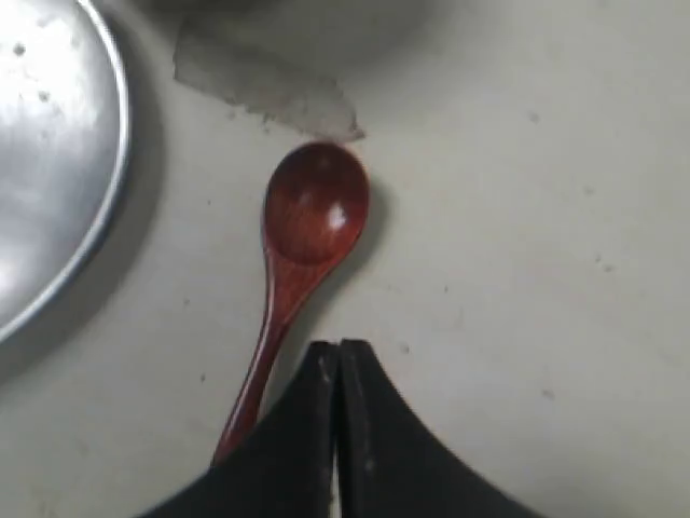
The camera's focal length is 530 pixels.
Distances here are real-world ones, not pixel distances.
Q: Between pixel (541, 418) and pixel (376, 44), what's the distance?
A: That's roughly 170 mm.
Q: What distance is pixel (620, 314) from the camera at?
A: Pixel (620, 314) sits about 215 mm away.
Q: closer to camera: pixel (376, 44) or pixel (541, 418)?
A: It's pixel (541, 418).
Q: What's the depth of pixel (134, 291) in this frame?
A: Depth: 202 mm.
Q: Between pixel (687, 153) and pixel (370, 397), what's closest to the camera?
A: Closer: pixel (370, 397)
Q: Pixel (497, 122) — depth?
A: It's roughly 233 mm from the lens.
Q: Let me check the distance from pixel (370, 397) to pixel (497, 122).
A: About 174 mm apart.
